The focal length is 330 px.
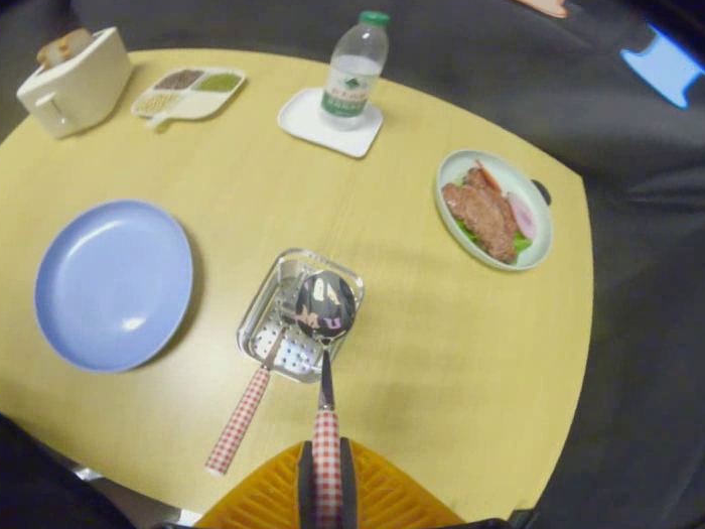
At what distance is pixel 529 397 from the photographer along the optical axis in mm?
383

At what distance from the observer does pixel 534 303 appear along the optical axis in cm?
43.2

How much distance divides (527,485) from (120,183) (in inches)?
30.10

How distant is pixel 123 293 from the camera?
0.996 feet

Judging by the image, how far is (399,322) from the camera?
373 millimetres

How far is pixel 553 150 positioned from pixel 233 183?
642 mm

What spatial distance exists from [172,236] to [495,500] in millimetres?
575

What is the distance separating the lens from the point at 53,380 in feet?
0.816

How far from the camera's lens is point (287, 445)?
29.8 centimetres

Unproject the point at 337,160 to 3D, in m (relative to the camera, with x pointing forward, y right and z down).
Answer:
(0.427, -0.017, -0.162)

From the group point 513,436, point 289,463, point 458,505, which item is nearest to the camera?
point 289,463

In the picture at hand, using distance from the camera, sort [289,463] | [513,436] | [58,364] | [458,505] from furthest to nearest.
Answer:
[513,436], [458,505], [58,364], [289,463]

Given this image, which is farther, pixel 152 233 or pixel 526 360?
pixel 526 360

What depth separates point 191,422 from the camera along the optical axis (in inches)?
11.13

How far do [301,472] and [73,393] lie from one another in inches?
13.92

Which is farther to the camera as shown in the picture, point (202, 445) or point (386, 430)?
point (386, 430)

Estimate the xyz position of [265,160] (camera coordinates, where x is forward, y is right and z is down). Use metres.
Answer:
(0.404, -0.109, -0.159)

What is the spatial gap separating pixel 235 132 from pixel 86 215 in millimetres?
233

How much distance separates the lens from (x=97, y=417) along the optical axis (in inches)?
9.91

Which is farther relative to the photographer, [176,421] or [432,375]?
[432,375]

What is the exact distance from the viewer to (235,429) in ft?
0.484

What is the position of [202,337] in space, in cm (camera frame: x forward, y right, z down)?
(31.8, -15.9, 8.4)

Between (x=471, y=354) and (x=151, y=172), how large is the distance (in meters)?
0.494
